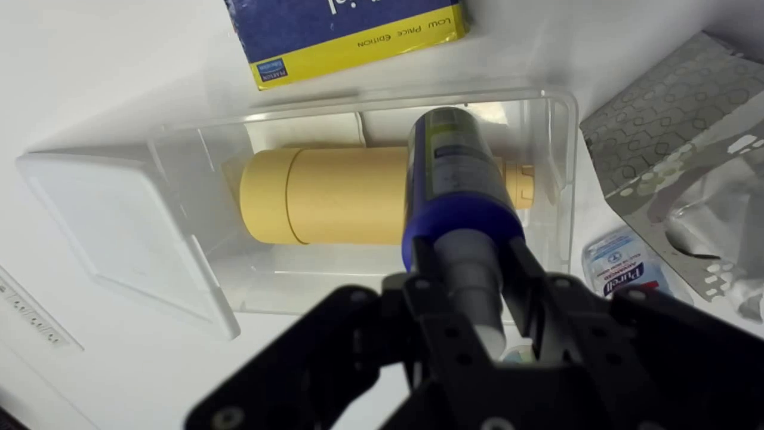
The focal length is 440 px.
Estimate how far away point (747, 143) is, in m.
0.24
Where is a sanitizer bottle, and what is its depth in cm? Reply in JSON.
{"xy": [620, 262], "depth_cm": 38.2}
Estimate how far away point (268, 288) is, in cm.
49.2
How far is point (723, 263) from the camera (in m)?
0.27
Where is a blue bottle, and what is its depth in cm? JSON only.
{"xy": [462, 167], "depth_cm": 19.2}
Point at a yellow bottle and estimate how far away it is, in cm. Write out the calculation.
Pixel: (346, 194)
Edge pixels: (323, 149), (323, 242)
Span in the image = 242 - 149 = 93 px
True span ~ 8.6 cm
Distance = focal length * true span / span in the image = 440 * 8.6 / 93 = 40.7 cm
